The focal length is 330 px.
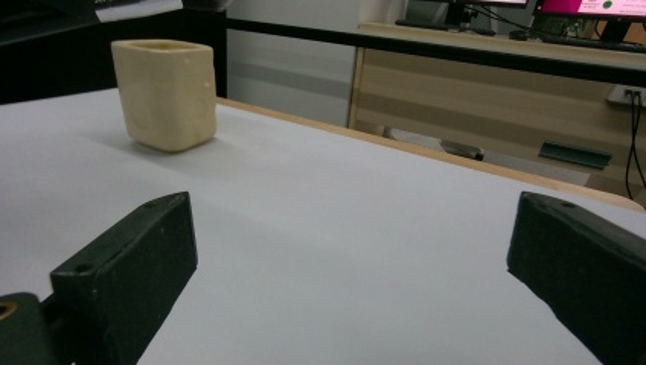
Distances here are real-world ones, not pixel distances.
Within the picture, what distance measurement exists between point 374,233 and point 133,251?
223 millimetres

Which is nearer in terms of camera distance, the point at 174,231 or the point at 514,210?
the point at 174,231

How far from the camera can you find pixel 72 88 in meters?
1.103

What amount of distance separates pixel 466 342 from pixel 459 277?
5.6 centimetres

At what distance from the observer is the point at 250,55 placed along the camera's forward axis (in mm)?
1664

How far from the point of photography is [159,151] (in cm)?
37.4

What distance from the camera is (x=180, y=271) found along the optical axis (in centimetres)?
8.2

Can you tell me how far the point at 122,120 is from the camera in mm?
453

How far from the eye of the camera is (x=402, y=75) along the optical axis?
141.8 cm

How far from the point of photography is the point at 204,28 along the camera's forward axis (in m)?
1.341

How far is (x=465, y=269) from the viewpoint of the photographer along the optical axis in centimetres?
24.0

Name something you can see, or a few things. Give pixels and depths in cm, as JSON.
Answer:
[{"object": "cup", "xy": [166, 93], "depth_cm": 33.3}]

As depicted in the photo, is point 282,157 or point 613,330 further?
point 282,157

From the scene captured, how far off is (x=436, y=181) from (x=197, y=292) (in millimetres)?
273

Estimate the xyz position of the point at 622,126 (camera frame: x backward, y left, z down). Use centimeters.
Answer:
(-112.5, -102.6, -18.9)

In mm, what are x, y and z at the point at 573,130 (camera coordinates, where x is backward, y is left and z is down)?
(-1200, -918, -191)

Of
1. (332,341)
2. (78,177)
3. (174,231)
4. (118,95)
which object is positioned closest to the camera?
(174,231)

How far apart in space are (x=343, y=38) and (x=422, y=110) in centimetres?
49.8
